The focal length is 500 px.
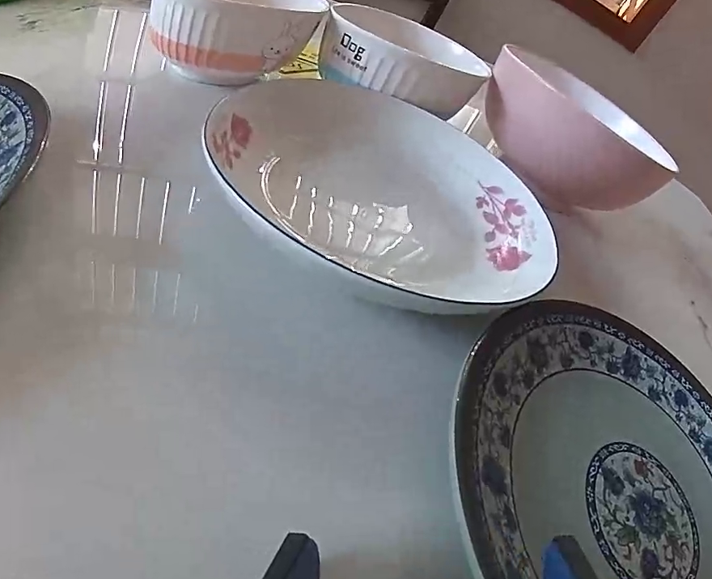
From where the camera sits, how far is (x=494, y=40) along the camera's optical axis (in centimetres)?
113.1

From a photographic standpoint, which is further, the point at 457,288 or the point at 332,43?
the point at 332,43

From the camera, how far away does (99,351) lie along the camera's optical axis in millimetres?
139

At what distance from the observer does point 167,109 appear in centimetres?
25.1

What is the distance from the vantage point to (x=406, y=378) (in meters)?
0.17

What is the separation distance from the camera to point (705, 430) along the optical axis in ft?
0.65

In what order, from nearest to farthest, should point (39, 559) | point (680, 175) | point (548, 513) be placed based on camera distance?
point (39, 559), point (548, 513), point (680, 175)

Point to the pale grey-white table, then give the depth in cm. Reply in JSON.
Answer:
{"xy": [113, 379], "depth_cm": 13.4}

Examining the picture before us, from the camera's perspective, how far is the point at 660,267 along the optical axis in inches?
14.54

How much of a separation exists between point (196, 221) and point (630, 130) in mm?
336

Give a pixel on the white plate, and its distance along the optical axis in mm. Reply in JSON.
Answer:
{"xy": [382, 190], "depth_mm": 261}

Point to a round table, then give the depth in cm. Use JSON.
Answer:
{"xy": [113, 419], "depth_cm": 12.5}

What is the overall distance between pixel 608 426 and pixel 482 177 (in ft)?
0.50

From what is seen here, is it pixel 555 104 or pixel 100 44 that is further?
pixel 100 44

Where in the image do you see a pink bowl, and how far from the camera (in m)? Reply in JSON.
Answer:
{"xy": [567, 134], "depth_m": 0.267}

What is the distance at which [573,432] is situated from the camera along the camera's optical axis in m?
0.18

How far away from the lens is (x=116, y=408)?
0.13 m

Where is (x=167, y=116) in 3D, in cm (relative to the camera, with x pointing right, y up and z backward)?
(-10.3, 9.8, -24.7)

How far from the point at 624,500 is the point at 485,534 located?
0.303 feet

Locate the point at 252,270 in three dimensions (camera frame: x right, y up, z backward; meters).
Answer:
(-0.039, 0.008, -0.185)

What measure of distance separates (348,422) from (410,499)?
31 millimetres
